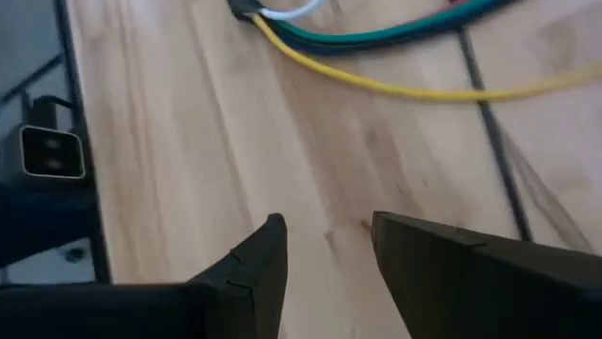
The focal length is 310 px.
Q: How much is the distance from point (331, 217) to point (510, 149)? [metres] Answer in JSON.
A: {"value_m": 0.100}
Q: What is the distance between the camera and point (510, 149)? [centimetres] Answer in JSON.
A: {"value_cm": 15.4}
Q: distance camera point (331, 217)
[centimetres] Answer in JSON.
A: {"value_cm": 18.4}
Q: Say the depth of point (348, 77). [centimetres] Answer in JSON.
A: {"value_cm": 18.7}
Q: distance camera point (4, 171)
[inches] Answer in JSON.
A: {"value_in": 9.0}
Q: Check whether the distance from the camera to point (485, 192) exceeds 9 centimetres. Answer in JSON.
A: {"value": true}
